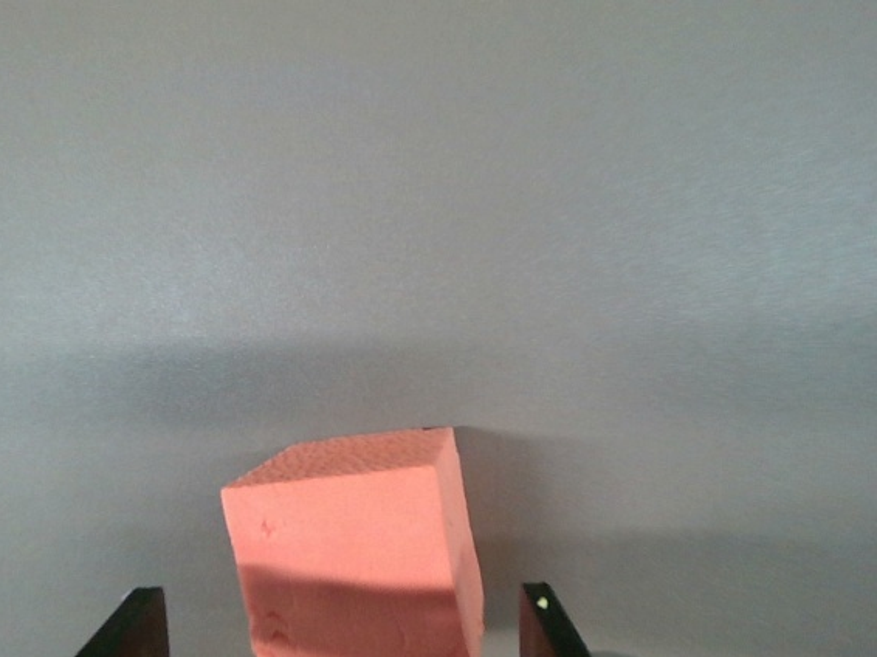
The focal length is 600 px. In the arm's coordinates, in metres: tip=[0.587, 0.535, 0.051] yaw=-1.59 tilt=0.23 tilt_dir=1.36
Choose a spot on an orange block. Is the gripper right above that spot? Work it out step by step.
Orange block: at (358, 566)
Where the gripper would land: (345, 592)
Error right in the image ≈ 0.007 m
Error up in the image ≈ 0.011 m
Image right, in the arm's axes = (cos(yaw), sin(yaw)) = (cos(-1.59), sin(-1.59)) = (-0.019, -1.000)
Image up, in the arm's axes = (-sin(yaw), cos(yaw)) = (1.000, -0.019)
Move = error right · image right + error up · image up = 0.007 · (-0.019, -1.000) + 0.011 · (1.000, -0.019) = (0.011, -0.007) m
Goal = tip + move = (0.587, 0.535) + (0.011, -0.007) = (0.598, 0.528) m
Length of the move = √(0.011² + (-0.007)²) = 0.013 m
Lined up (within 0.02 m)? 0.013 < 0.02, so yes
